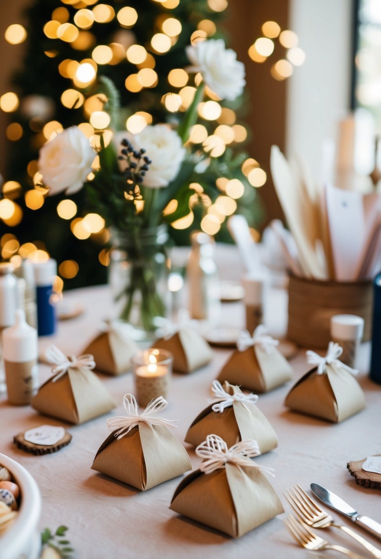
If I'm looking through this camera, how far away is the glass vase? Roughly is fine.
around 127 cm
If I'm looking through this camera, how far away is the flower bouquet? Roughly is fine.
around 115 cm
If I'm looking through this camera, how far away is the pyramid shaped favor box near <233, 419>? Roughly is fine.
around 94 cm
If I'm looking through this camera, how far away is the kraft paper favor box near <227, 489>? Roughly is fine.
around 84 cm
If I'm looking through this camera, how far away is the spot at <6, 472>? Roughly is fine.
around 84 cm
